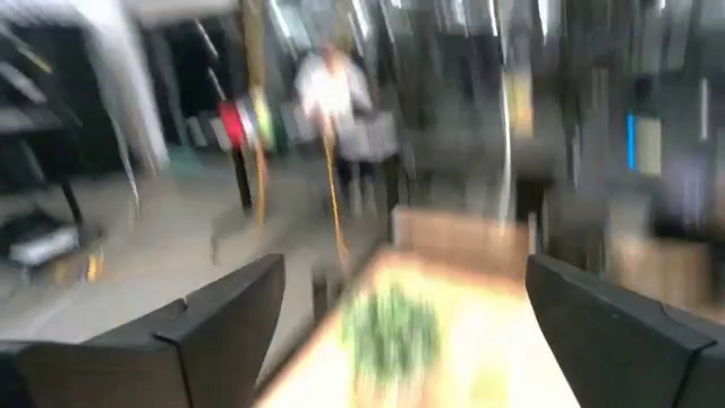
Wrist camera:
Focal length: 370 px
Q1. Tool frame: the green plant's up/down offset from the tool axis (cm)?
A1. 21.7 cm down

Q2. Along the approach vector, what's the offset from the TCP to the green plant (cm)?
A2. 25.9 cm

